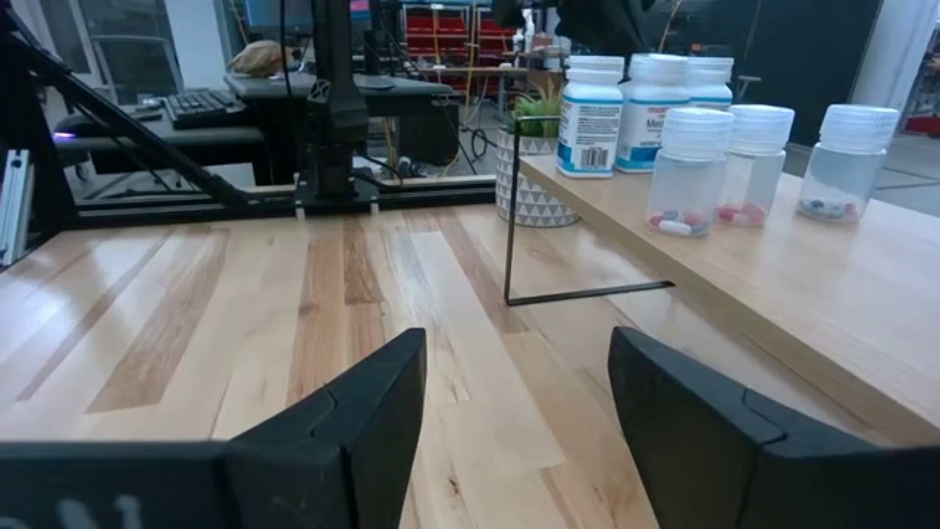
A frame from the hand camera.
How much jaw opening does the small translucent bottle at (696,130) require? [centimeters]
Roughly 3.2 centimeters
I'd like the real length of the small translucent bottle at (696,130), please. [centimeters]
Roughly 6.3 centimeters
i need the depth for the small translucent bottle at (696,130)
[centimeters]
Roughly 23.3 centimeters
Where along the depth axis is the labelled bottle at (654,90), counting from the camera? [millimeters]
Roughly 361 millimeters
